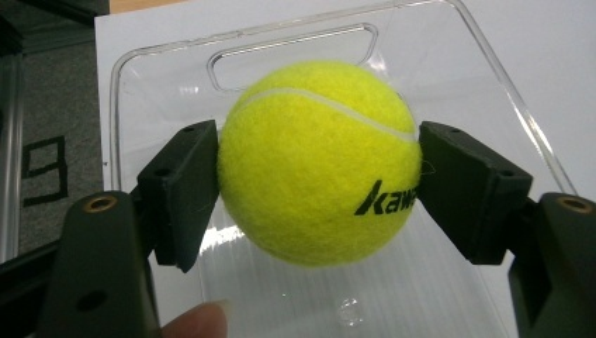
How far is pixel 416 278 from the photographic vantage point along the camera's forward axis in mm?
169

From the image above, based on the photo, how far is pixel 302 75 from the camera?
75mm

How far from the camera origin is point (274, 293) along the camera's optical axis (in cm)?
16.5

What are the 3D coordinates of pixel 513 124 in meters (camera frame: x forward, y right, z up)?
(0.204, 0.145, 0.030)

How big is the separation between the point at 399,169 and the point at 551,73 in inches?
8.99

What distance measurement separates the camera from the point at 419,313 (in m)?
0.16

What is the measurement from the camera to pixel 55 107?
3.202 ft

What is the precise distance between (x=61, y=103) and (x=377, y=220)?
122.5 centimetres

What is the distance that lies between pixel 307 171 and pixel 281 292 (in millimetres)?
120

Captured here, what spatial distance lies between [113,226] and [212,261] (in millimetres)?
116

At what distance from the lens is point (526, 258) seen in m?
0.07

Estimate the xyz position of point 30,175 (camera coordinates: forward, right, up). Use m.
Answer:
(0.892, -0.790, -0.018)

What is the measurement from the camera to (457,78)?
217mm

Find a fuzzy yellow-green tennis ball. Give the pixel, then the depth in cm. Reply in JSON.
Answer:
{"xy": [319, 165], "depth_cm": 6.6}

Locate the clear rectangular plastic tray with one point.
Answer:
[451,92]

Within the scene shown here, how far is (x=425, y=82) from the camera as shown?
0.707ft

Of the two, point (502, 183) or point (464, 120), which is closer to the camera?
point (502, 183)

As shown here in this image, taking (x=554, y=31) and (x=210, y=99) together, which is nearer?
(x=210, y=99)

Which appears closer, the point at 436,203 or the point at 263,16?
the point at 436,203
